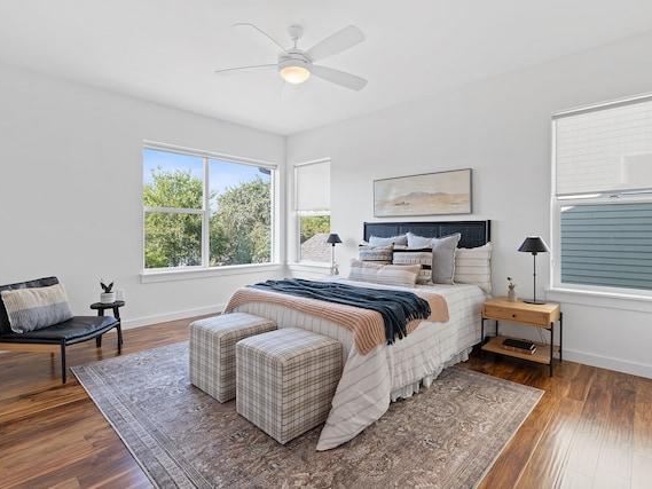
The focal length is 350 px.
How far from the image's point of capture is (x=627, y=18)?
2676 millimetres

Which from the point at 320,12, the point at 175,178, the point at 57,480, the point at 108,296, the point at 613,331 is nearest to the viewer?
the point at 57,480

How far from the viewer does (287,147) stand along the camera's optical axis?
19.6 feet

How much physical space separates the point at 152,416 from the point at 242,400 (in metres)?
0.61

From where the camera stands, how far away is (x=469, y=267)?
3.67 metres

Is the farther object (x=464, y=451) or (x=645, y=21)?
(x=645, y=21)

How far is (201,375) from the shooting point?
103 inches

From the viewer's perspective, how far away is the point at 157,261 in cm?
457

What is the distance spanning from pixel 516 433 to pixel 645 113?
9.29 feet

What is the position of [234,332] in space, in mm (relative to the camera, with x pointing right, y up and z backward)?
(-662, -637, -2498)

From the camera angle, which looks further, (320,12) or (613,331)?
(613,331)

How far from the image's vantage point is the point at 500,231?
3696 mm

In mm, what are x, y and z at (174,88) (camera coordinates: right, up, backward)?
(-1721, 1773, -3929)

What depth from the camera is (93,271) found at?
3944mm

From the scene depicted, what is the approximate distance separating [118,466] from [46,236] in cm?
291

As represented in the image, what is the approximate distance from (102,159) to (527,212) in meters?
4.68

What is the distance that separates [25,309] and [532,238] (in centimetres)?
438

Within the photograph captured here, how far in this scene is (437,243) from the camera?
3.74 meters

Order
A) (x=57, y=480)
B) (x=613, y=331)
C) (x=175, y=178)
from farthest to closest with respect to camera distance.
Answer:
(x=175, y=178) → (x=613, y=331) → (x=57, y=480)

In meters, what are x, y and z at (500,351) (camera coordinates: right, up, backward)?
(1.58, -0.97, -3.17)

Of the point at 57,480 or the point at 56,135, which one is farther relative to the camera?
the point at 56,135

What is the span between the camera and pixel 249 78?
3659mm

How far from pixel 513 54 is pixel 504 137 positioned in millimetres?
785
